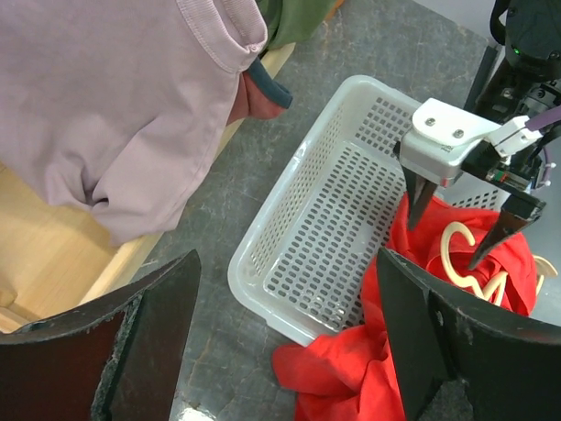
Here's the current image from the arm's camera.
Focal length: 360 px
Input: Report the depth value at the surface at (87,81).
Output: 0.325 m.
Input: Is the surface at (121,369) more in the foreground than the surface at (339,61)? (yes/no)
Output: Yes.
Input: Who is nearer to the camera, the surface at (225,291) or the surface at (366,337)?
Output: The surface at (366,337).
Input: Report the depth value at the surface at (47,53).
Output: 0.293 m.
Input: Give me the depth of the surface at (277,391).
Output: 0.421 m.
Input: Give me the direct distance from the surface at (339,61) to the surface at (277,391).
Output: 0.533 m.
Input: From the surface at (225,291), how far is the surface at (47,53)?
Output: 0.305 m.
